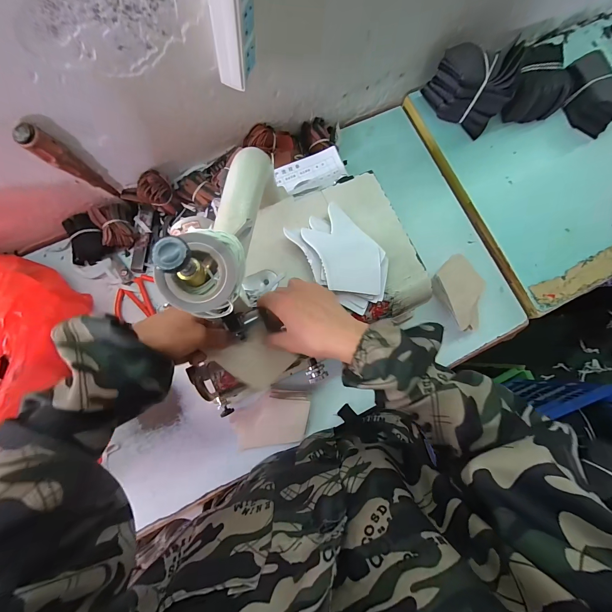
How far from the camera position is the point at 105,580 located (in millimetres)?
252

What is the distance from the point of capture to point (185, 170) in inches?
21.19

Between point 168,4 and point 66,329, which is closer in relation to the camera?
point 66,329

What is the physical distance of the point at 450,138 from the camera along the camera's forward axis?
0.635 m

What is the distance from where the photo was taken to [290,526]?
0.292 metres

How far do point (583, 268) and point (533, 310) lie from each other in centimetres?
14.7

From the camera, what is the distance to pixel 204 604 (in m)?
0.229

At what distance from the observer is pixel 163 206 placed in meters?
0.543

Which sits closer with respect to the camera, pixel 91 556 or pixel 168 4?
pixel 91 556

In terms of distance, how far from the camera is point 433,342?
0.954 feet

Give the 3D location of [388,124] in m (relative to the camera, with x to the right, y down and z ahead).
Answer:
(0.179, -0.393, 0.628)

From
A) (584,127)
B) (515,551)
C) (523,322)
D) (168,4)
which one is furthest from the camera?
(584,127)

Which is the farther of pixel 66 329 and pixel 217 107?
pixel 217 107

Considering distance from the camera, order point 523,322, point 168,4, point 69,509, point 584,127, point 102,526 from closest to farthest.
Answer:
point 69,509, point 102,526, point 168,4, point 523,322, point 584,127

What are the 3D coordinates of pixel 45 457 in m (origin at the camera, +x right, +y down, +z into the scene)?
(-0.208, 0.121, 0.231)

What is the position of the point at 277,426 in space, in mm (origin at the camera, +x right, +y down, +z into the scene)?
(-49, 211, 503)

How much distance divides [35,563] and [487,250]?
2.458 feet

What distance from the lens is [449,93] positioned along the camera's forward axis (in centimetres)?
55.7

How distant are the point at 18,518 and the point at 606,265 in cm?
93.7

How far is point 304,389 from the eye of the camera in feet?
1.677

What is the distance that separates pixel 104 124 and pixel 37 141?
0.284 ft

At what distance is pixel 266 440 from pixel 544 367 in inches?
59.02

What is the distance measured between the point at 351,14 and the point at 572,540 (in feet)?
2.151
